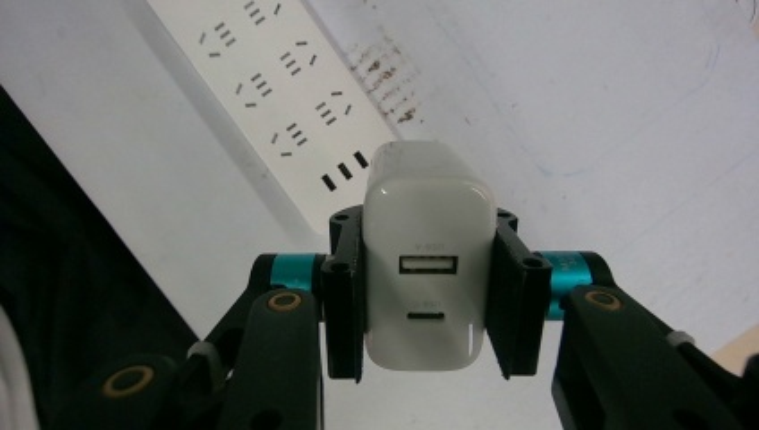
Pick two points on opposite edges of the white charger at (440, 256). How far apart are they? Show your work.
Physical size ~ 2.9 cm
Edge pixels: (366, 256), (489, 256)
Size in pixels = 489 - 366 = 123 px
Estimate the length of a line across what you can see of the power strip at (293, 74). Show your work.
Physical size ~ 8.3 cm
Edge pixels: (233, 118), (330, 47)
Size in pixels = sqrt((330 - 233)**2 + (118 - 47)**2) = 120 px
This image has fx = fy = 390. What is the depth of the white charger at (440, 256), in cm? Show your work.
Depth = focal length * physical size / size in pixels = 390 * 2.9 / 123 = 9.2 cm
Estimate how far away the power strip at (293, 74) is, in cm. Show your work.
Depth = focal length * physical size / size in pixels = 390 * 8.3 / 120 = 27.0 cm
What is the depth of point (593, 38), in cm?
30.3
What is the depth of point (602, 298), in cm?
7.2
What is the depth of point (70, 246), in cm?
30.8
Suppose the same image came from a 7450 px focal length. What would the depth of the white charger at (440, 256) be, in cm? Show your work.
Depth = focal length * physical size / size in pixels = 7450 * 2.9 / 123 = 175.7 cm
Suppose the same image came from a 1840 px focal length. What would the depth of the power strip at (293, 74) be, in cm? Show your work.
Depth = focal length * physical size / size in pixels = 1840 * 8.3 / 120 = 127.3 cm
